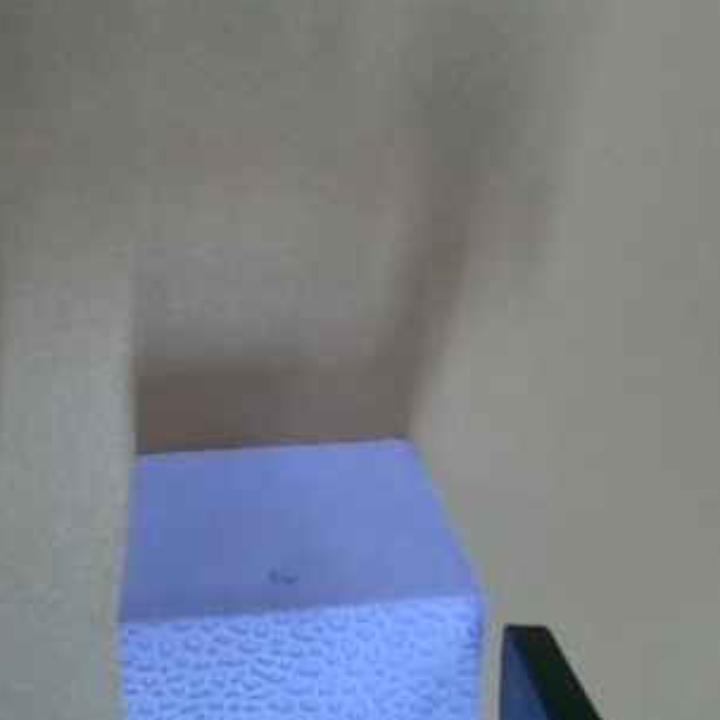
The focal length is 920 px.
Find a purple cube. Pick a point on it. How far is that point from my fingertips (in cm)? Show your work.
Where the fingertips would meet: pixel (230, 676), depth ≈ 16.4 cm
Purple cube: pixel (298, 626), depth ≈ 14.2 cm
Ahead = object depth - fingertip depth = 14.2 - 16.4 = -2.2 cm
Right of the fingertips ≈ 1.2 cm
Down from the fingertips ≈ -1.6 cm
Straight-line distance = sqrt(ahead^2 + right^2 + down^2) = sqrt((-2.2)^2 + 1.2^2 + (-1.6)^2) = 3.0 cm
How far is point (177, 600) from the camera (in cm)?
14.6
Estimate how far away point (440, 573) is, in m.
0.152
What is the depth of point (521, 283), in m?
0.194
